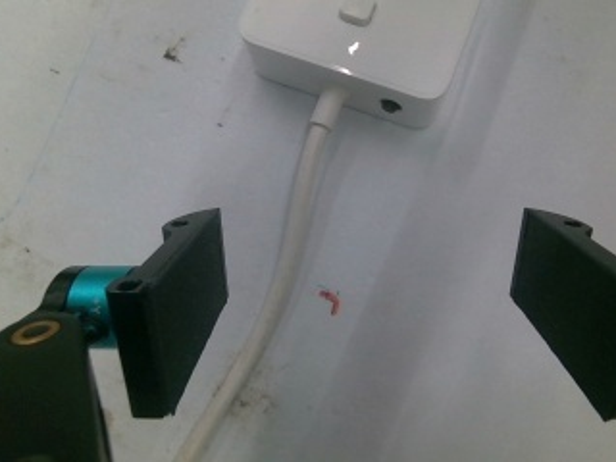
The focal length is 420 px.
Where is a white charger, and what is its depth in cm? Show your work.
Position in the image: (376, 49)
Edge pixels: (255, 63), (457, 63)
Size in pixels = 457 - 255 = 202 px
Actual size ≈ 8.2 cm
Distance from the camera = focal length · actual size / size in pixels = 420 · 8.2 / 202 = 17.0 cm
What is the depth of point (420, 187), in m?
0.18
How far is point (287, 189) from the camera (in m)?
0.18
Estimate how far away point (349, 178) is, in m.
0.18
